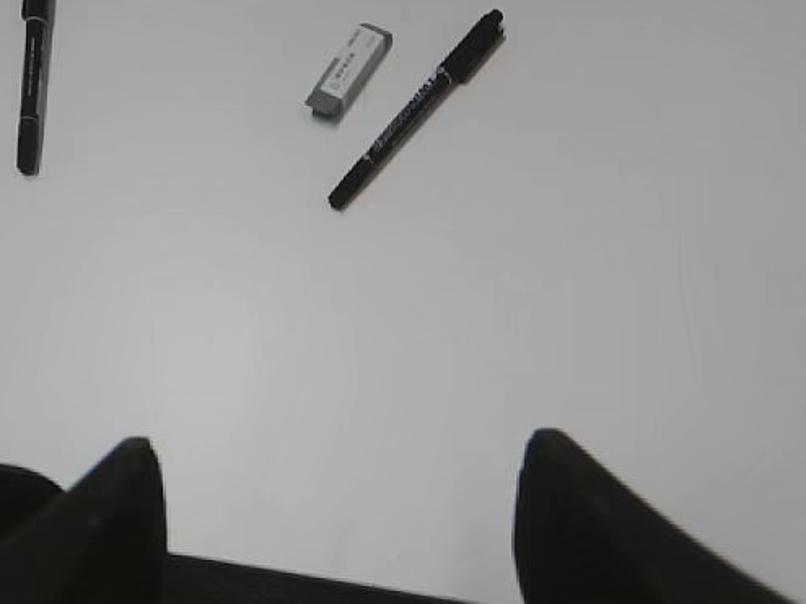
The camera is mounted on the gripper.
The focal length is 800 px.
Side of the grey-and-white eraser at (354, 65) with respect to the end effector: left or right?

right

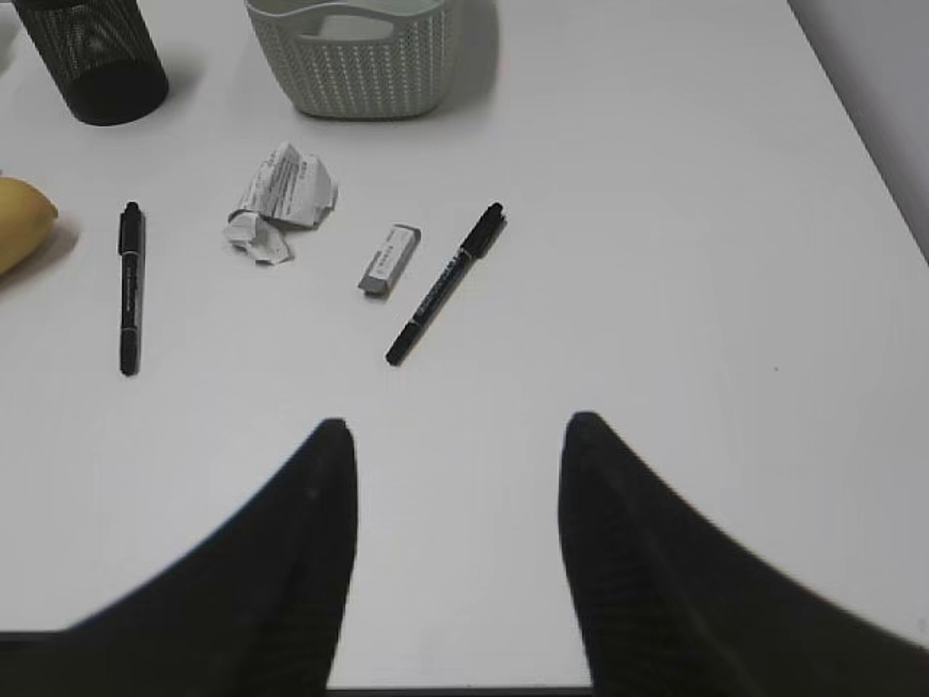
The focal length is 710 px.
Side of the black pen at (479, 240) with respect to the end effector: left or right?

right

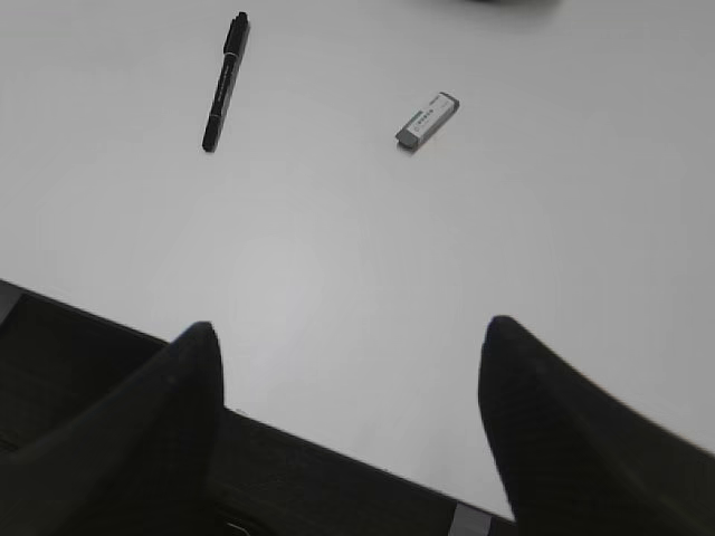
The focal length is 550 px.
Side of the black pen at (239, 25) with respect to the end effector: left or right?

left

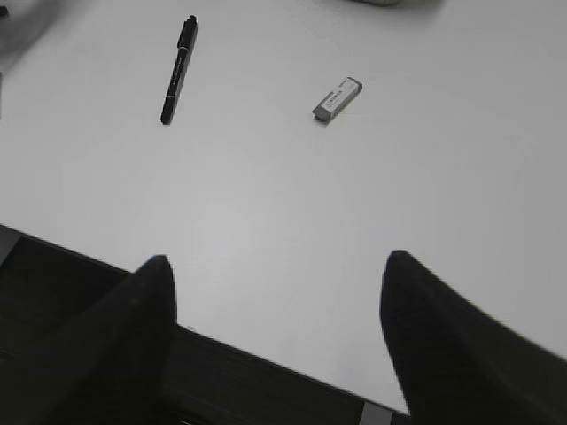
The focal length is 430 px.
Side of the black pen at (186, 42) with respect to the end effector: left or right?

left

